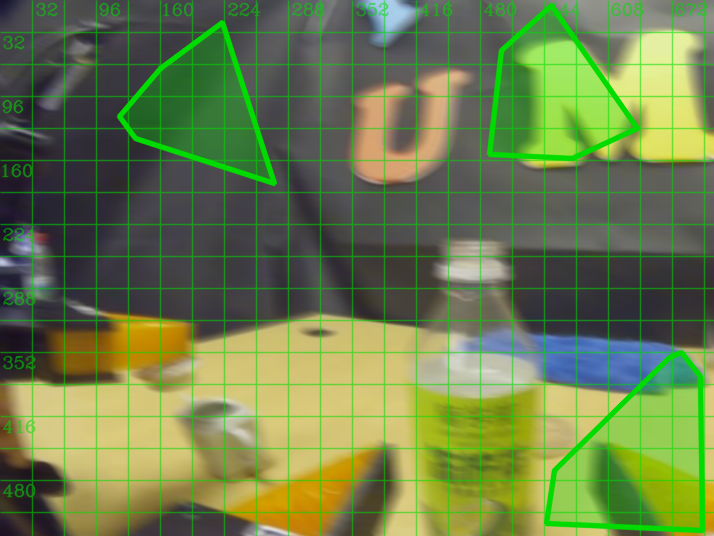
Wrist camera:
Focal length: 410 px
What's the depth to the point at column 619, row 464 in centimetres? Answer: 9.7
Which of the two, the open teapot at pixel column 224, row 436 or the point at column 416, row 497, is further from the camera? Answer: open teapot at pixel column 224, row 436
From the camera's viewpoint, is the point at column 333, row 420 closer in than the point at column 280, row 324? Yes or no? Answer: yes
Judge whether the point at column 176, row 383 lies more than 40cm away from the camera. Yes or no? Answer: no
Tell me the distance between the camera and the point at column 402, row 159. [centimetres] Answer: 87.4
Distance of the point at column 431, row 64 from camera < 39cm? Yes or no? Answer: no
